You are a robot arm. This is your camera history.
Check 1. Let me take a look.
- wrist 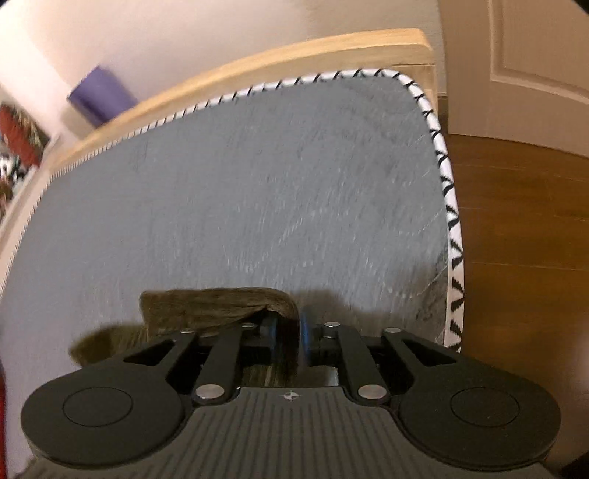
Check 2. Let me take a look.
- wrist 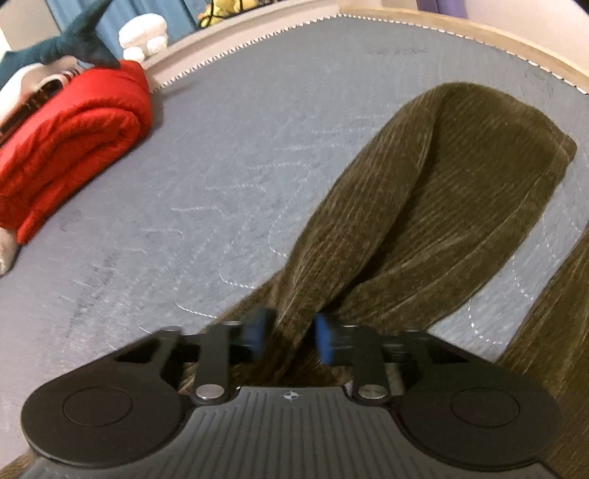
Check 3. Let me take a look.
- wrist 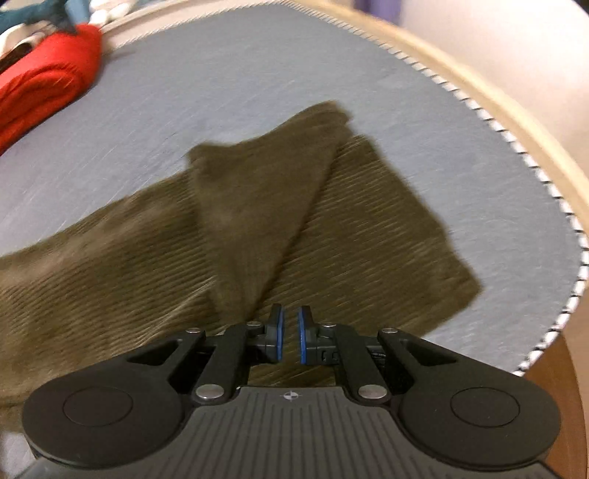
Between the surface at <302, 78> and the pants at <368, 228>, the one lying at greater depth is the surface at <302, 78>.
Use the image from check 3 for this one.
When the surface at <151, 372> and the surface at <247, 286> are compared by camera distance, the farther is the surface at <247, 286>.
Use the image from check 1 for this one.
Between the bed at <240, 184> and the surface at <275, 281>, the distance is 5.2 in.
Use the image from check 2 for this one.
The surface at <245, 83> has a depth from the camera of 22.3 in.
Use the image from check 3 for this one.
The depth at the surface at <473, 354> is 7.5 in.
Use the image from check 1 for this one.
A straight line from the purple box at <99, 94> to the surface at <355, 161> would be 44.3 in long.
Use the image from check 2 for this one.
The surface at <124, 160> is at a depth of 21.5 in.
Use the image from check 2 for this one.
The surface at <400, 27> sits 23.5 in from the camera.
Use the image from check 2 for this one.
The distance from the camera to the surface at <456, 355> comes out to 2.8 in.
